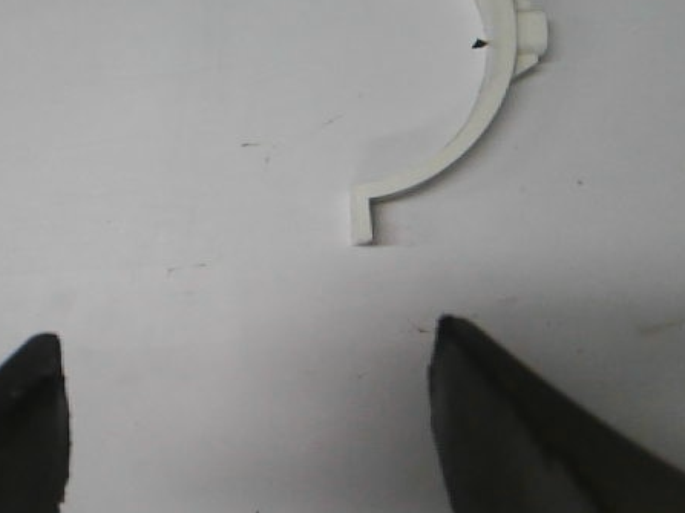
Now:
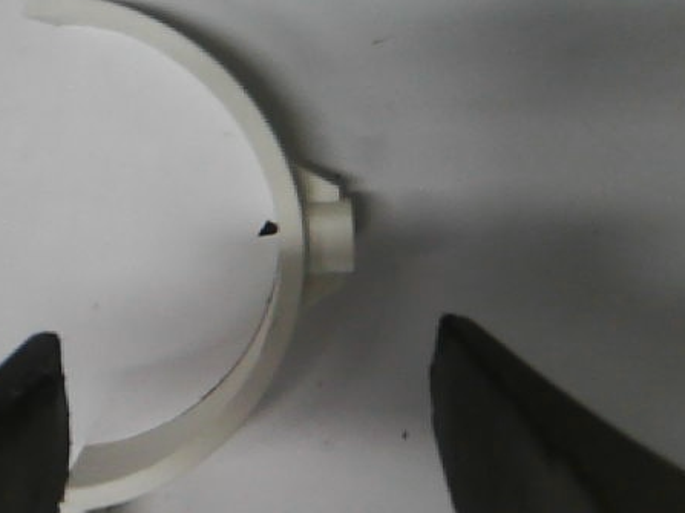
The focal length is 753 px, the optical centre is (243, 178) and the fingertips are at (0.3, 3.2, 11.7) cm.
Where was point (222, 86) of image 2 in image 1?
out of view
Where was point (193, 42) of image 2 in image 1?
out of view
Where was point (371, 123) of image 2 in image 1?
out of view
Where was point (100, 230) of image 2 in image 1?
[364, 47]
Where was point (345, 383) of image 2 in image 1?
[534, 146]
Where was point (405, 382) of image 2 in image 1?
[577, 144]
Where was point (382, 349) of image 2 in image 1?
[561, 122]
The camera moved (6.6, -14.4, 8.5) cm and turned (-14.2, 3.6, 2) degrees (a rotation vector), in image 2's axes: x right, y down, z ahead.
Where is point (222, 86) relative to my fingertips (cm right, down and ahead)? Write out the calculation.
Match in image 1: out of view, so can't triangulate
Depth by eye ≈ 18.0 cm
Right of the camera = (x - centre x) * depth / focal length = (222 - 243) * 18.0 / 753 = -0.5 cm
Down from the camera = (y - centre y) * depth / focal length = (86 - 178) * 18.0 / 753 = -2.2 cm
Offset = (right, down, depth) - fingertips = (-0.5, -2.2, 18.0) - (0.3, 3.2, 11.7) = (-0.8, -5.4, 6.3) cm
Would closing now pinch that exact spot? no
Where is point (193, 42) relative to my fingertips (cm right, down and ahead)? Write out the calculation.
Match in image 1: out of view, so can't triangulate
Depth by eye ≈ 17.8 cm
Right of the camera = (x - centre x) * depth / focal length = (193 - 243) * 17.8 / 753 = -1.2 cm
Down from the camera = (y - centre y) * depth / focal length = (42 - 178) * 17.8 / 753 = -3.2 cm
Offset = (right, down, depth) - fingertips = (-1.2, -3.2, 17.8) - (0.3, 3.2, 11.7) = (-1.5, -6.4, 6.1) cm
Would closing now pinch that exact spot? no
